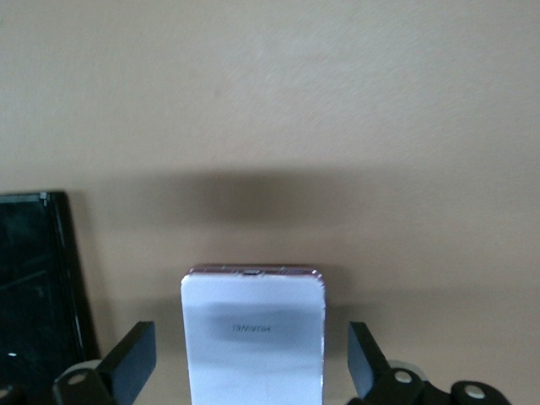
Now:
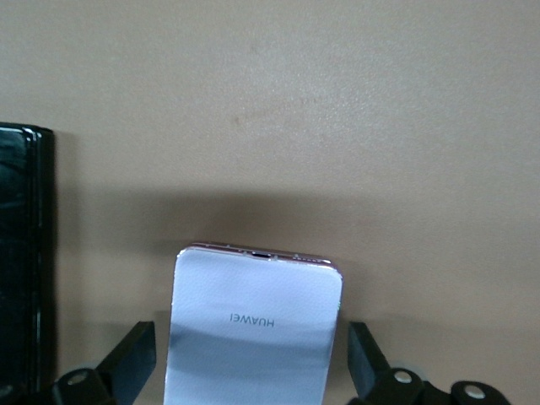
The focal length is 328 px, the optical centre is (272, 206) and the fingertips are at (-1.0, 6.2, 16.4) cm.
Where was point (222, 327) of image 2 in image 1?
[227, 337]
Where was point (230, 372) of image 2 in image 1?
[240, 372]
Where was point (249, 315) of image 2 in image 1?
[248, 325]
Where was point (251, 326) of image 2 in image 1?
[251, 333]
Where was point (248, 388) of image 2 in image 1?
[258, 383]
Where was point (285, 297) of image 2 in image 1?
[276, 306]
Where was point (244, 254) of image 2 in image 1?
[236, 274]
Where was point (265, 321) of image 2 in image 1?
[262, 327]
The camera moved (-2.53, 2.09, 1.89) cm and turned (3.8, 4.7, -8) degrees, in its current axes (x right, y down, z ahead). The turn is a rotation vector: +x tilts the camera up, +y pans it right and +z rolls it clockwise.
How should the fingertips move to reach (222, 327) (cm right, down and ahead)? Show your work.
In image 1: (227, 337)
Lens distortion: small
With the camera's turn undone = (227, 337) rotated by (-3.8, -4.7, 8) degrees = (177, 356)
Parallax in x = 177 - 222 = -45 px
Pixels from centre = 177 - 272 = -95 px
Depth = (focal length * move right - pixels from centre * move ahead) / parallax = (328 * (-2.53) - (-95) * 1.89) / (-45) = (-829.84 - (-179.55)) / (-45) = -650.29 / (-45) = 14.5 cm
Right of the camera = (x - centre x) * depth / focal length = (222 - 272) * 14.5 / 328 = -2.2 cm
Down from the camera = (y - centre y) * depth / focal length = (327 - 206) * 14.5 / 328 = 5.3 cm
Offset = (right, down, depth) - fingertips = (-2.2, 5.3, 14.5) - (-1.0, 6.2, 16.4) = (-1.2, -0.9, -1.9) cm
Is that point where the fingertips would close? maybe
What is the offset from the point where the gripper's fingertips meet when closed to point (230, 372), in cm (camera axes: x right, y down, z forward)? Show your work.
In image 1: (240, 372)
Lens distortion: small
With the camera's turn undone = (240, 372) rotated by (-3.8, -4.7, 8) degrees = (185, 395)
Parallax in x = 185 - 230 = -45 px
Pixels from centre = 185 - 272 = -87 px
Depth = (focal length * move right - pixels from centre * move ahead) / parallax = (328 * (-2.53) - (-87) * 1.89) / (-45) = (-829.84 - (-164.43)) / (-45) = -665.41 / (-45) = 14.8 cm
Right of the camera = (x - centre x) * depth / focal length = (230 - 272) * 14.8 / 328 = -1.9 cm
Down from the camera = (y - centre y) * depth / focal length = (372 - 206) * 14.8 / 328 = 7.5 cm
Offset = (right, down, depth) - fingertips = (-1.9, 7.5, 14.8) - (-1.0, 6.2, 16.4) = (-0.9, 1.3, -1.6) cm
Is that point where the fingertips would close? maybe
